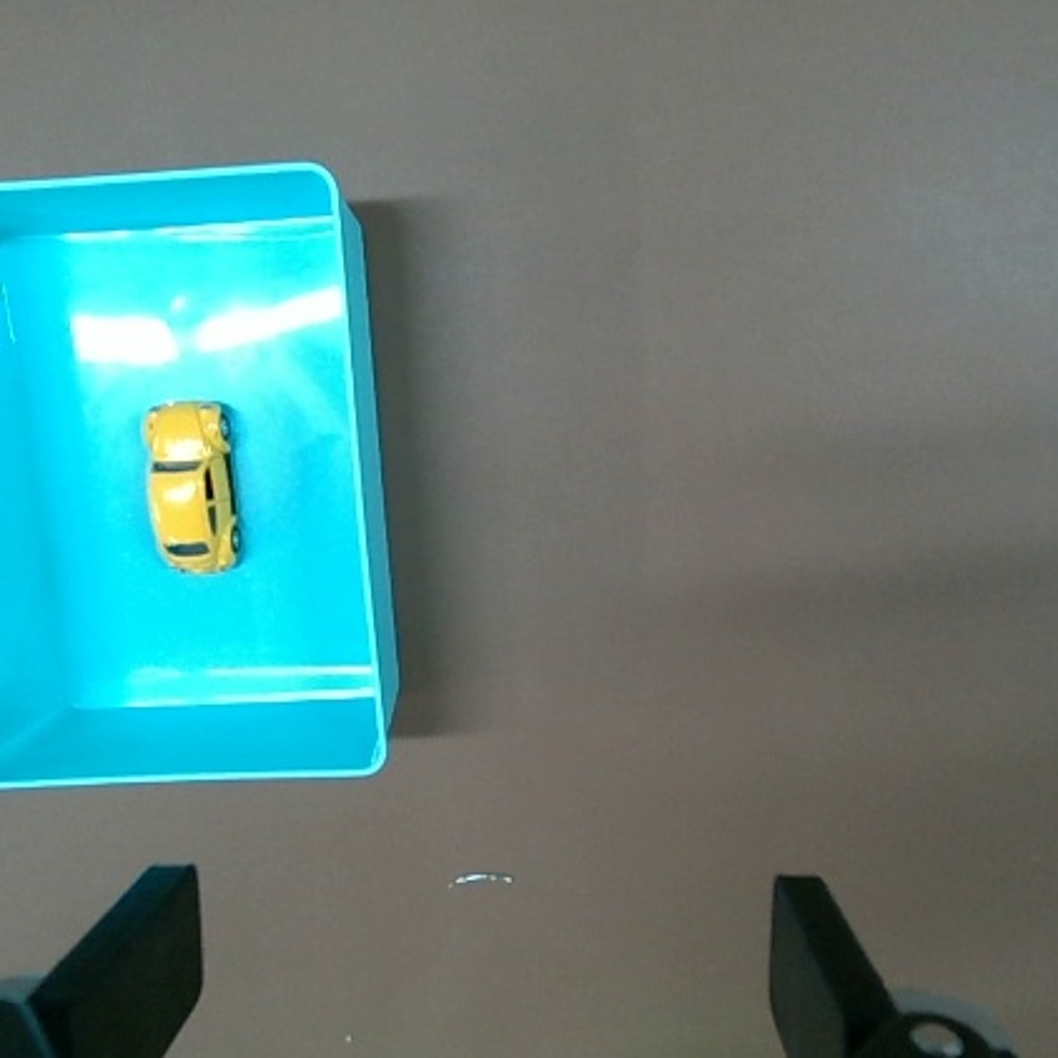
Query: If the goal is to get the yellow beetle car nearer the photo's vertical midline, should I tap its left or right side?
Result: left
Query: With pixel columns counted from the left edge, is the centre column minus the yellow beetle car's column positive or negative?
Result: positive
